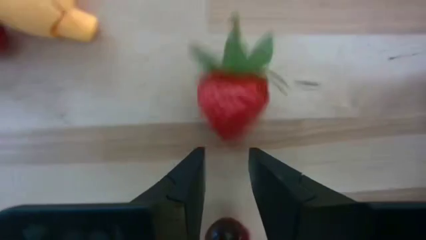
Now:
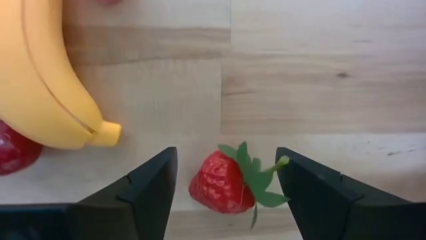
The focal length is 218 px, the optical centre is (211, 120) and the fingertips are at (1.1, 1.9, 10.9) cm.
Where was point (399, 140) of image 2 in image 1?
[401, 42]
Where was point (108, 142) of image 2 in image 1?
[78, 32]
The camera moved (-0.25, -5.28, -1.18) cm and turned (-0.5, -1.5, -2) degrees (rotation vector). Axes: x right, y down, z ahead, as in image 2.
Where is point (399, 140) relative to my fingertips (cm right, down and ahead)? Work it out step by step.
In image 1: (401, 42)
Lens distortion: small
Corrected for the turn = (401, 42) rotated by (0.5, 1.5, 2) degrees = (415, 45)
Shift in y = 45 - 140 = -95 px
Pixels from centre = 45 - 120 = -75 px
Depth = (focal length · move down - pixels from centre · move ahead) / shift = (218 · (-5.28) - (-75) · (-1.18)) / (-95) = (-1151.04 - 88.5) / (-95) = -1239.54 / (-95) = 13.0 cm
Right of the camera = (x - centre x) · depth / focal length = (399 - 211) · 13.0 / 218 = 11.2 cm
Down from the camera = (y - centre y) · depth / focal length = (140 - 120) · 13.0 / 218 = 1.2 cm
From the fingertips = (right, down, depth) - fingertips = (11.2, 1.2, 13.0) - (1.1, 1.9, 10.9) = (10.1, -0.7, 2.1) cm
Between the fingers? no
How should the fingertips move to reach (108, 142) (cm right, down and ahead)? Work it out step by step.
In image 1: (78, 32)
Lens distortion: small
Corrected for the turn = (78, 32) rotated by (0.5, 1.5, 2) degrees = (88, 27)
Shift in y = 27 - 142 = -115 px
Pixels from centre = 27 - 120 = -93 px
Depth = (focal length · move down - pixels from centre · move ahead) / shift = (218 · (-5.28) - (-93) · (-1.18)) / (-115) = (-1151.04 - 109.74) / (-115) = -1260.78 / (-115) = 11.0 cm
Right of the camera = (x - centre x) · depth / focal length = (108 - 211) · 11.0 / 218 = -5.2 cm
Down from the camera = (y - centre y) · depth / focal length = (142 - 120) · 11.0 / 218 = 1.1 cm
From the fingertips = (right, down, depth) - fingertips = (-5.2, 1.1, 11.0) - (1.1, 1.9, 10.9) = (-6.3, -0.8, 0.1) cm
Between the fingers? no
